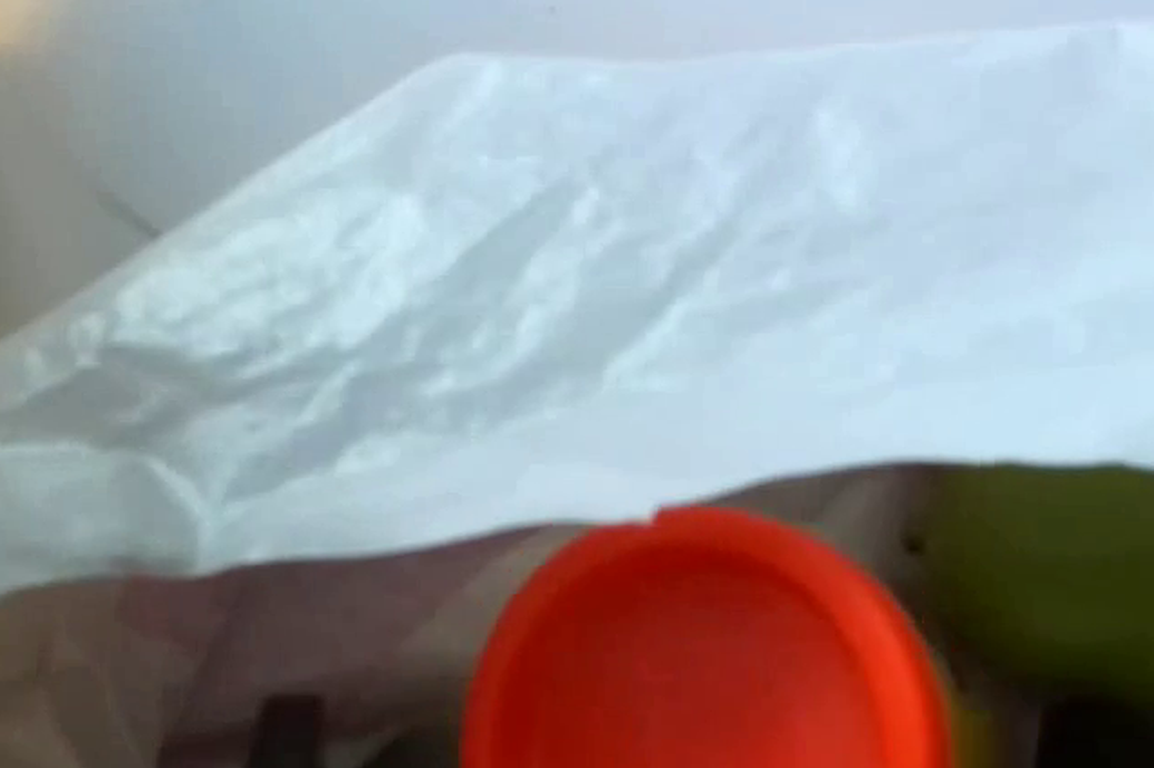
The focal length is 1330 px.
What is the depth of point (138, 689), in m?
0.170
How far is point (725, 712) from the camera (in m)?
0.125
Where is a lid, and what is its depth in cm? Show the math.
Position in the image: (707, 743)
Opposite edges: (462, 767), (948, 767)
Size in pixels = 948 - 462 = 486 px
True size: about 4.4 cm
Depth = focal length * true size / size in pixels = 1330 * 4.4 / 486 = 12.0 cm
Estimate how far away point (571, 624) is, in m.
0.129
